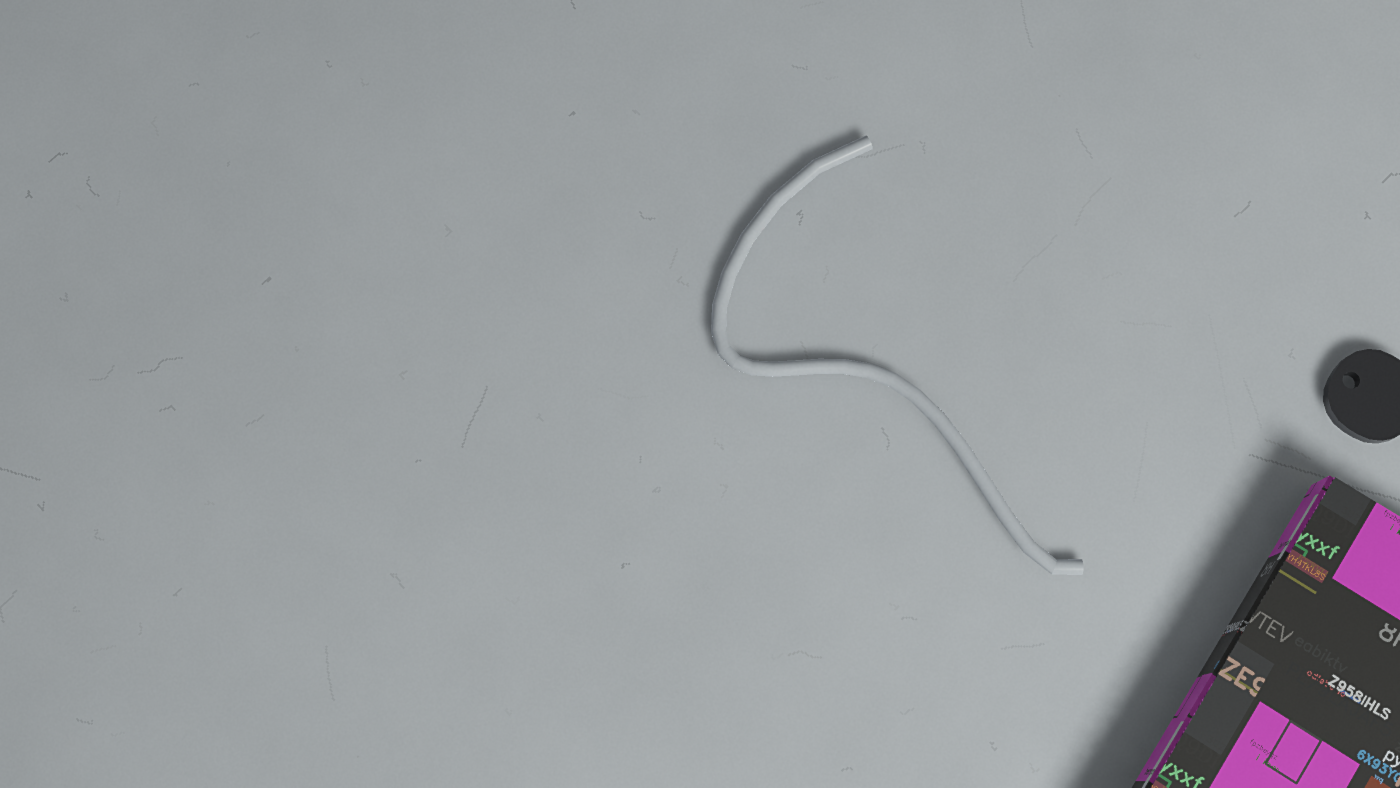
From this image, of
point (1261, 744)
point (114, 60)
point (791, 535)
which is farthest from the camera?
point (114, 60)

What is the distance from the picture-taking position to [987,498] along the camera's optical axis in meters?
0.42

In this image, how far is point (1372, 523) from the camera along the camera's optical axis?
0.41 metres

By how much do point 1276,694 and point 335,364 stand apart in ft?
0.74

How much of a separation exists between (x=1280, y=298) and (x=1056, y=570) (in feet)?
0.28

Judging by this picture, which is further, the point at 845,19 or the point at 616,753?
the point at 845,19

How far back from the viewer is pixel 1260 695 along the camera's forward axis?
397 millimetres

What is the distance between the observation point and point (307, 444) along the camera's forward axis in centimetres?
42.8

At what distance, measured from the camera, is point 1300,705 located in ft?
1.30

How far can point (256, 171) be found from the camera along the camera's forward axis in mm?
442

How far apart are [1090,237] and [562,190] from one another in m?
0.13

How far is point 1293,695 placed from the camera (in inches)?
15.63

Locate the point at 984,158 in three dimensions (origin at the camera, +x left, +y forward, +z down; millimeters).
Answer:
(-68, 439, -56)

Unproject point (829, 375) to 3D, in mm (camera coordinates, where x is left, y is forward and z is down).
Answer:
(-30, 429, -4)

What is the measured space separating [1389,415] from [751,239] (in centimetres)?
15.2

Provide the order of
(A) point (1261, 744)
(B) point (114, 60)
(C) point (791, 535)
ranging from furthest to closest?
(B) point (114, 60) → (C) point (791, 535) → (A) point (1261, 744)

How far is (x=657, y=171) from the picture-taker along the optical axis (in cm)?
44.0

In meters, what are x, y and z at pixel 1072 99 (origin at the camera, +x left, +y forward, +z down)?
(-0.090, 0.442, -0.071)

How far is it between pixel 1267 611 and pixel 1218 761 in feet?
0.11

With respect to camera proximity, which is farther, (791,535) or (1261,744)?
(791,535)

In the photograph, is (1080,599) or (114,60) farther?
(114,60)

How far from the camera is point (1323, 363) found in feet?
1.40

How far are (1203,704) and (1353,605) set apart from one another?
0.04 metres
